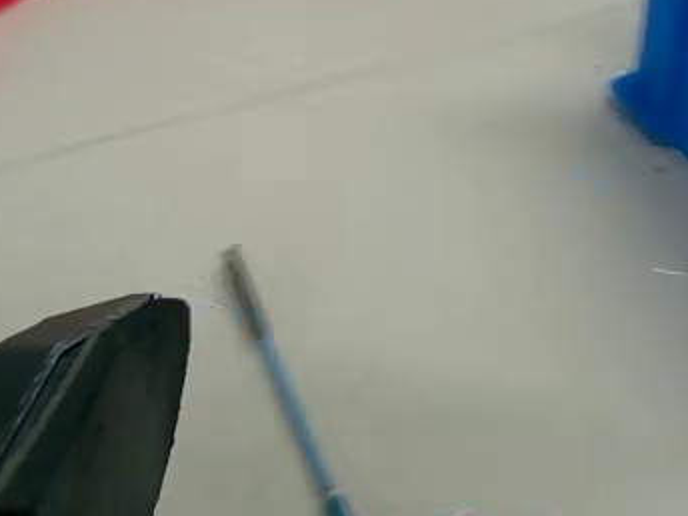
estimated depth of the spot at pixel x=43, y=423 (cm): 6.6
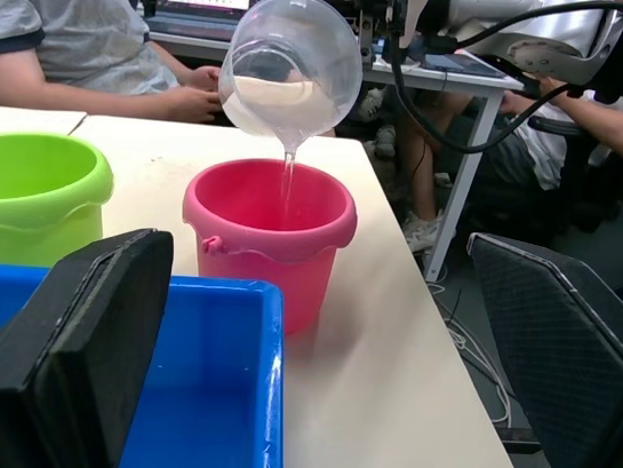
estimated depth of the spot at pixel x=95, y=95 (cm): 80.9
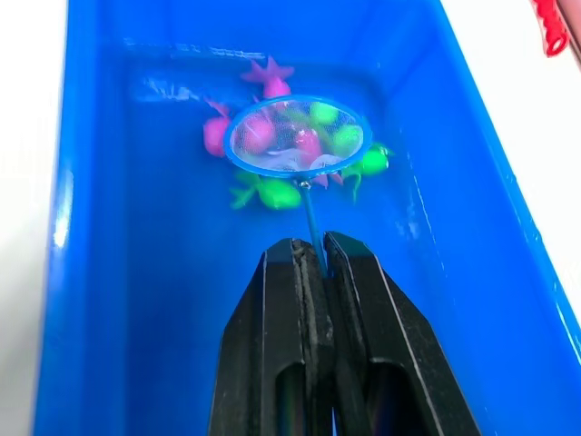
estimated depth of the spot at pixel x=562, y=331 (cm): 14.8
